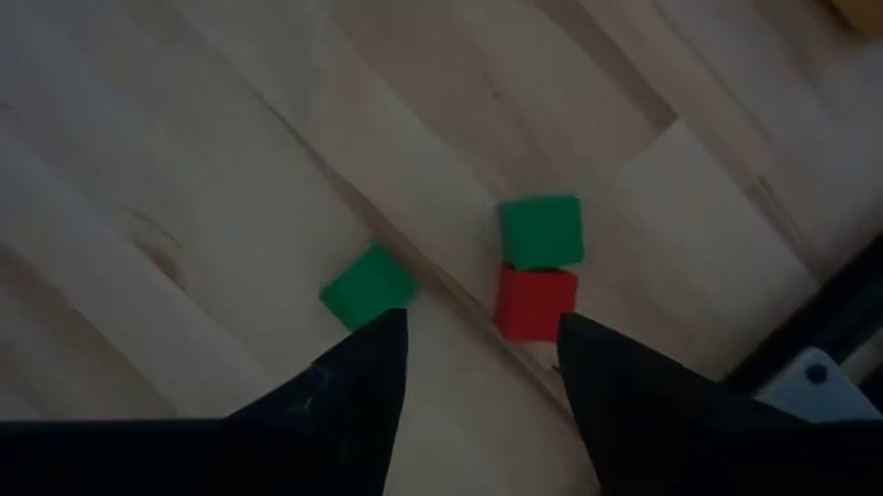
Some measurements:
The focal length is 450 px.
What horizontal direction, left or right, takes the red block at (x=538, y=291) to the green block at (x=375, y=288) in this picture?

Left

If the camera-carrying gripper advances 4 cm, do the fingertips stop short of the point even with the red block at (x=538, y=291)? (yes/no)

Yes

